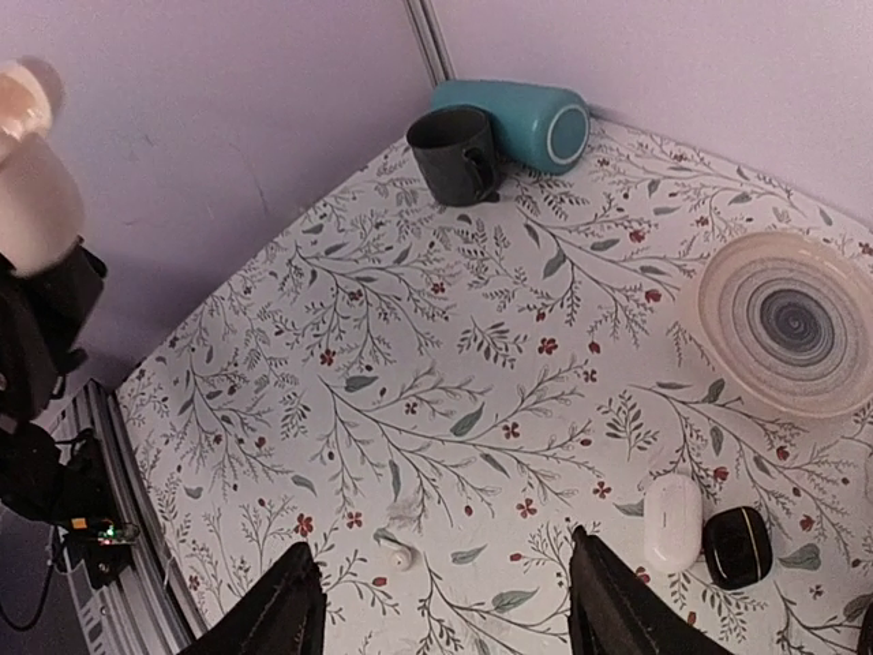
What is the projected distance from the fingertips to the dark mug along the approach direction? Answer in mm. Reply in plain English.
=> 435 millimeters.
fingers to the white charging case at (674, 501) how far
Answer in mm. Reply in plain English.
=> 229 millimeters away.
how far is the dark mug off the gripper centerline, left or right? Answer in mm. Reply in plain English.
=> Looks like 38 millimeters to the right.
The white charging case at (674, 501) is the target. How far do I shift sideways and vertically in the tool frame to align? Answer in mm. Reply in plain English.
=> Go 150 millimeters to the right and 124 millimeters down.
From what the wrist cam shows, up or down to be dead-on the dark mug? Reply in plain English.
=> Nudge it up.
